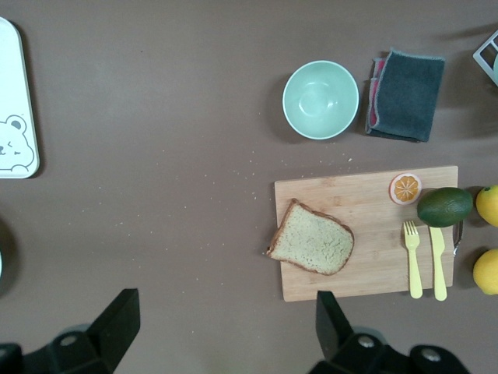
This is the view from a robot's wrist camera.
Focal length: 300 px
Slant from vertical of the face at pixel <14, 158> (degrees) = 89 deg
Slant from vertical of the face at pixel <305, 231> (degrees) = 89 deg
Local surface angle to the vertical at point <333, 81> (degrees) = 39 deg
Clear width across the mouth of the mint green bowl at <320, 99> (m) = 0.109 m
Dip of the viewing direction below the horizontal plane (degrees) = 79 deg
